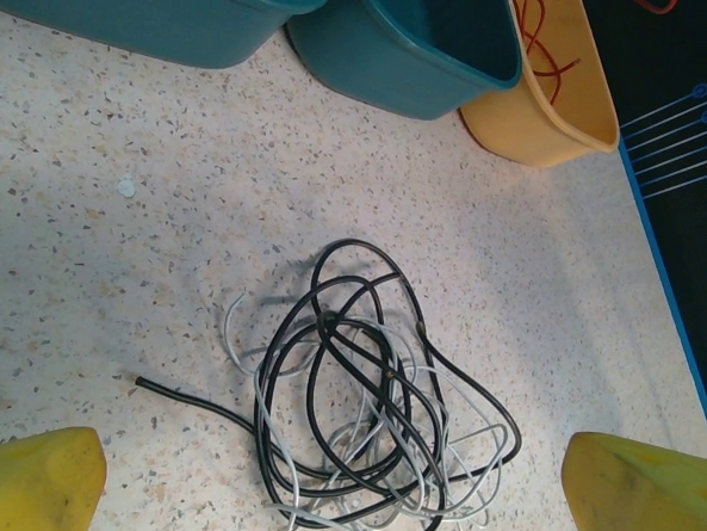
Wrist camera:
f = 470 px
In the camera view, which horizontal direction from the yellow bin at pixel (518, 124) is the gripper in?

Left.

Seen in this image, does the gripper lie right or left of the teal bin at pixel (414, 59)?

Left.

